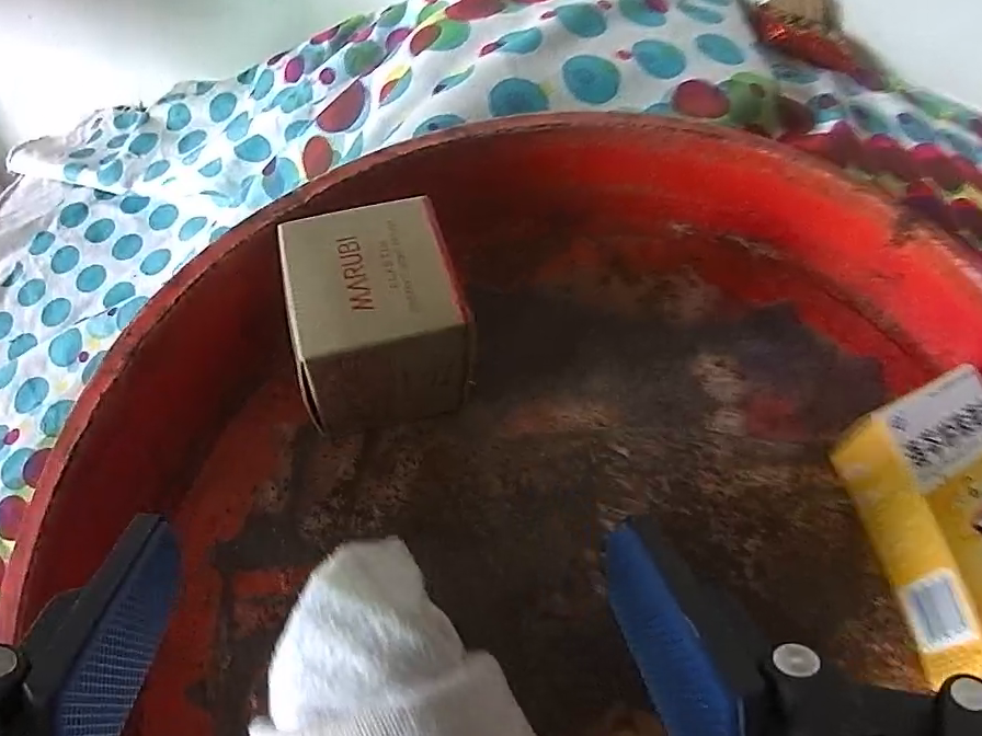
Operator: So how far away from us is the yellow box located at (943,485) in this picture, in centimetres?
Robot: 13.8 cm.
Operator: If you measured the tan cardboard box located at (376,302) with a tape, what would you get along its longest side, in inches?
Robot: 2.4 in.
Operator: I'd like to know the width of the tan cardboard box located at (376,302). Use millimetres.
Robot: 42 mm.
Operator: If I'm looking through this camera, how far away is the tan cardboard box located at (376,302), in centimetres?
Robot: 16.4 cm.
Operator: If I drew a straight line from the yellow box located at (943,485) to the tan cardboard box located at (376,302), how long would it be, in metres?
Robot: 0.165 m.
